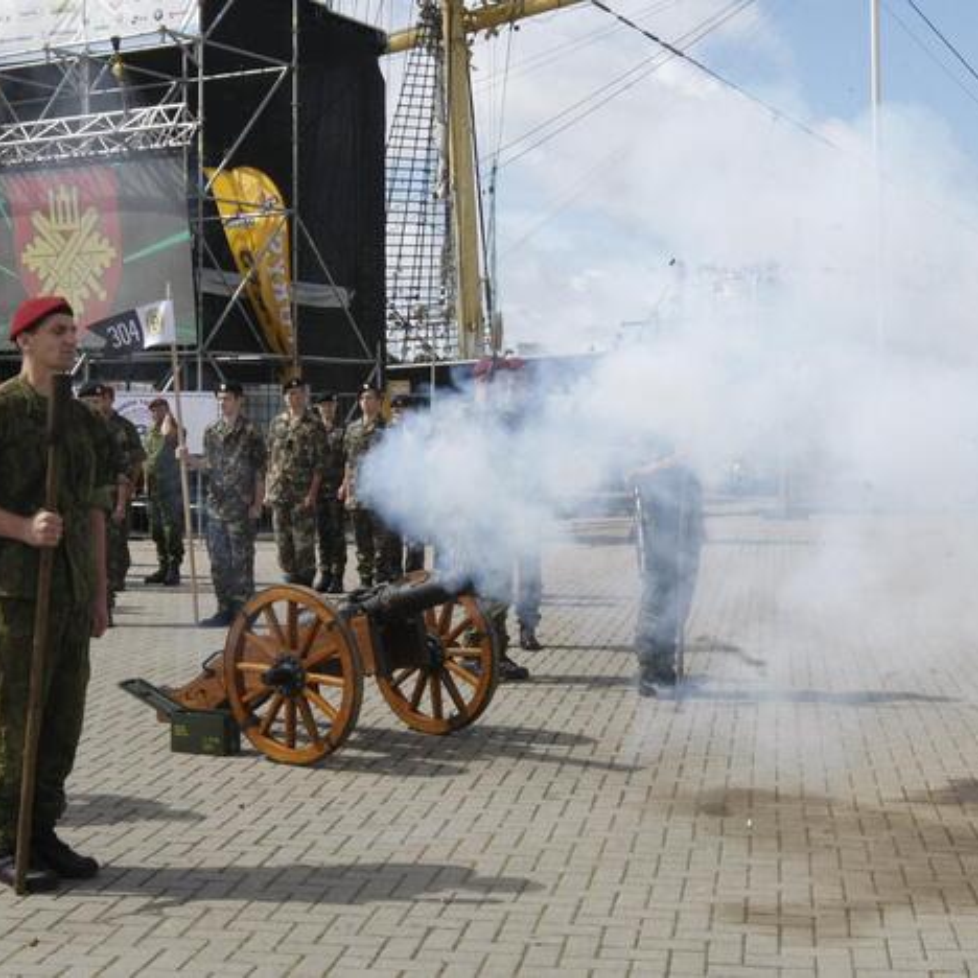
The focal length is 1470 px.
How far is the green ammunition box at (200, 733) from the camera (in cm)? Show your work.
Endpoints: (168, 735), (240, 735)
Real size ≈ 33.8 cm
Size in pixels = 240 − 168 = 72 px
Distance from the camera = focal length × real size / size in pixels = 1470 × 33.8 / 72 = 690.1 cm
